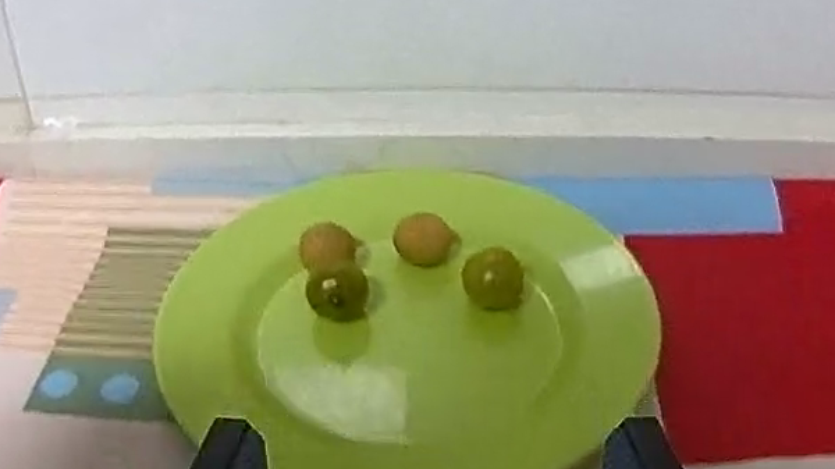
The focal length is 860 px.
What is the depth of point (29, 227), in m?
0.446
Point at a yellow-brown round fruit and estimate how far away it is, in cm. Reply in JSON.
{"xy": [425, 240], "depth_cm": 40.6}
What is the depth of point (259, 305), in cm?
38.8
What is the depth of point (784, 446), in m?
0.320
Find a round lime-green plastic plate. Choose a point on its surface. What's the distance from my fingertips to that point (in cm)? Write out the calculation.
Where the fingertips would meet: pixel (442, 444), depth ≈ 12.9 cm
Round lime-green plastic plate: pixel (440, 404), depth ≈ 34.2 cm
Forward = object depth - fingertip depth = 34.2 - 12.9 = 21.3 cm
Right of the fingertips ≈ 0.1 cm
Down from the fingertips ≈ 4.3 cm
Straight-line distance = sqrt(forward^2 + right^2 + down^2) = sqrt(21.3^2 + 0.1^2 + 4.3^2) = 21.7 cm
